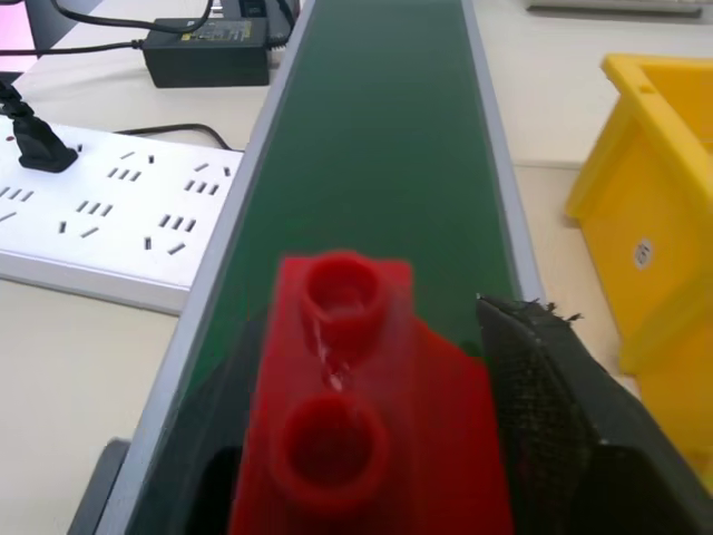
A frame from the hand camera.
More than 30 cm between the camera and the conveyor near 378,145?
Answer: Nope.
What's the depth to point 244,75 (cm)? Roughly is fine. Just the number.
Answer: 33
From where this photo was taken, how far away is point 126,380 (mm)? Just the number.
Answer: 176
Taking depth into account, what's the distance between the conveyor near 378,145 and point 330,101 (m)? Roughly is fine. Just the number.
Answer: 0.04
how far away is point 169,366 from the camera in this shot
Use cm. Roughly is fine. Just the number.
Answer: 10
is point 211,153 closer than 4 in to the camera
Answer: Nope.
